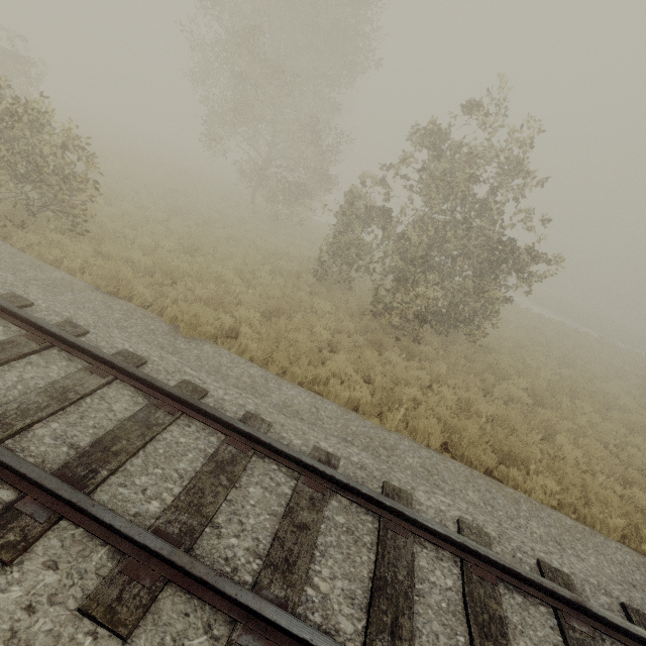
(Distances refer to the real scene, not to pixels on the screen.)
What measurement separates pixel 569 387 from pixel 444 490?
411 inches

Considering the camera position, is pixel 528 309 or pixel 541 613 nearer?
pixel 541 613

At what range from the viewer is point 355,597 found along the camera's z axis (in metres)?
2.99

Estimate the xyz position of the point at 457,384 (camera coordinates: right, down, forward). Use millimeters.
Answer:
(3592, 1628, 8609)

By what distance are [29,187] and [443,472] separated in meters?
15.0

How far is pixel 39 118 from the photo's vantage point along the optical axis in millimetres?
7430

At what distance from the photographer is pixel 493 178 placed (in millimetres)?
10336

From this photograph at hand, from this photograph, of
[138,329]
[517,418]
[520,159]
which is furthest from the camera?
[520,159]

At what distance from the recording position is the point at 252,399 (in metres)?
4.98

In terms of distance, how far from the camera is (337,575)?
309 centimetres

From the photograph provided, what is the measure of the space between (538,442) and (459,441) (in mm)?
2516

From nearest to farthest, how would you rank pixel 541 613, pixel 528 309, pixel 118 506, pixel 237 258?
1. pixel 118 506
2. pixel 541 613
3. pixel 237 258
4. pixel 528 309

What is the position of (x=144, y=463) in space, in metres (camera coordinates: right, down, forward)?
(-1.88, 1.48, 3.40)

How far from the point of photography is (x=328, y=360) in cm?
735

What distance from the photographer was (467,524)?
162 inches

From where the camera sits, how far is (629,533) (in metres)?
5.57

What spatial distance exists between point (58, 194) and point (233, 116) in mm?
11302

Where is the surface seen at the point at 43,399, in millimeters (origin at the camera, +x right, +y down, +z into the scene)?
(-3100, 847, 3588)

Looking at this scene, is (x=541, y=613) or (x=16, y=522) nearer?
(x=16, y=522)

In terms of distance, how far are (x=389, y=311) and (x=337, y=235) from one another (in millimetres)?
3383

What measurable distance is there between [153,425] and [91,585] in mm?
1586

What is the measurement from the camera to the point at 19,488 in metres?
2.75

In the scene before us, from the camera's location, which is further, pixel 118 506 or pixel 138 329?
pixel 138 329
